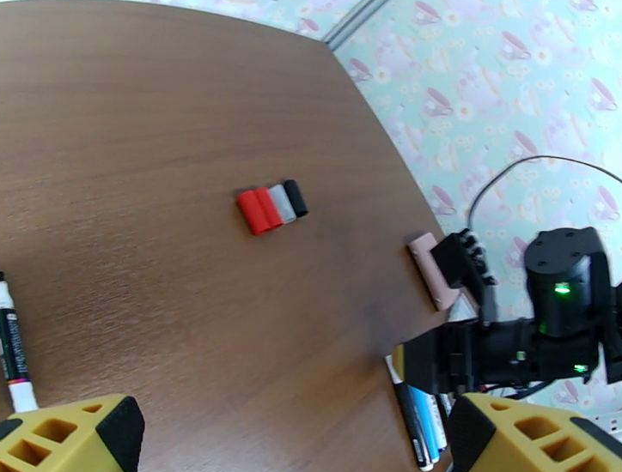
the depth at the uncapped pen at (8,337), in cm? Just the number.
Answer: 13.9
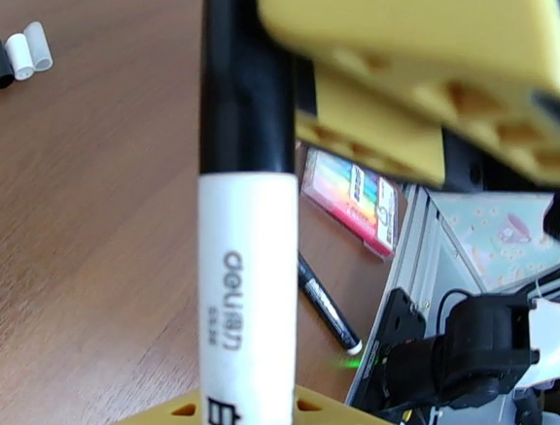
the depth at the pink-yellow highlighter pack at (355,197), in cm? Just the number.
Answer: 41.0
